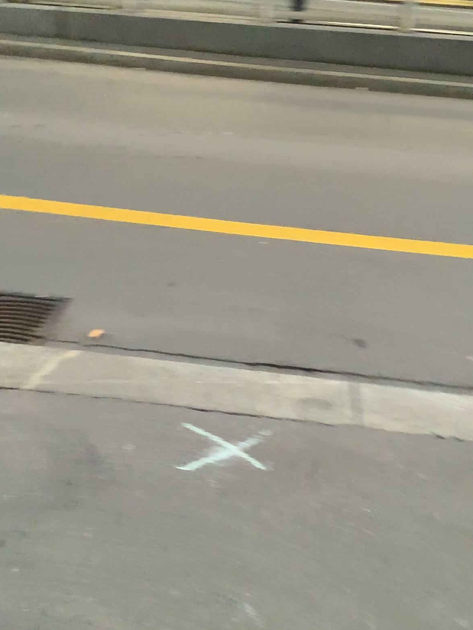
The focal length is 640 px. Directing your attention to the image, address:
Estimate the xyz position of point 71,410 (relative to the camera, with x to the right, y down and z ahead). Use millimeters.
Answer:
(-515, 297, 2041)

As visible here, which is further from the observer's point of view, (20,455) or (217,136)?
(217,136)

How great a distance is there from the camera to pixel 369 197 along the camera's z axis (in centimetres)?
391

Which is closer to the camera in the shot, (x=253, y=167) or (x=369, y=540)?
(x=369, y=540)

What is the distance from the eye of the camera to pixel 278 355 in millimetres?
2518

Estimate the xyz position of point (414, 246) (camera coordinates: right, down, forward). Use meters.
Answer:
(0.94, -0.36, 3.37)

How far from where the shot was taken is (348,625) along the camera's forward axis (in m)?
1.48

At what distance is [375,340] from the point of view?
2650 millimetres

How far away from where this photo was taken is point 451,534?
67.8 inches

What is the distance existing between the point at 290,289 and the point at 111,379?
3.49 ft

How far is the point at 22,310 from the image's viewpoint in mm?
2671

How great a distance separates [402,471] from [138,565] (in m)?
0.81

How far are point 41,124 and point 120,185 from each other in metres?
1.29

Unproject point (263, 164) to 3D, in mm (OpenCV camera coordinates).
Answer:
(177, -1008, 4256)

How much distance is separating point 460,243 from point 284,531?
7.39 feet

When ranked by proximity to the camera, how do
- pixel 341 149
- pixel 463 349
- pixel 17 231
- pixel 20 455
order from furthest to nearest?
pixel 341 149 → pixel 17 231 → pixel 463 349 → pixel 20 455

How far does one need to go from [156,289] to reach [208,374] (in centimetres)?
73

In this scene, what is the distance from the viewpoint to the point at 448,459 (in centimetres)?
197

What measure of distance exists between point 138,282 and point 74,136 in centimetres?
203

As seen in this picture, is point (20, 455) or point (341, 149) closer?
point (20, 455)

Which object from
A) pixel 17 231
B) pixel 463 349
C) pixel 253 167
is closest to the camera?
pixel 463 349

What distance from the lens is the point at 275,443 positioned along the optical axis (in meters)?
1.98

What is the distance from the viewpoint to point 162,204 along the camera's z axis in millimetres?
3626
